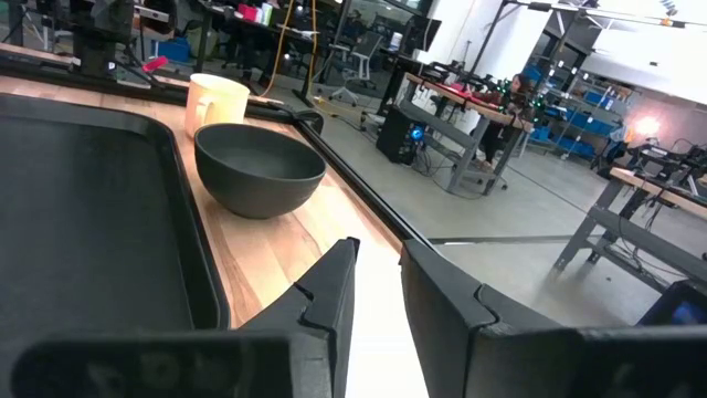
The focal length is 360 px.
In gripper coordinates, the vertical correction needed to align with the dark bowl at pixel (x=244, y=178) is 4.6 cm down.
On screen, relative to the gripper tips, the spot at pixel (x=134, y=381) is lower.
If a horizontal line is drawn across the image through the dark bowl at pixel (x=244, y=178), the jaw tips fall below it.
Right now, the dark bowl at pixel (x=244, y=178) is 26.5 cm from the gripper tips.
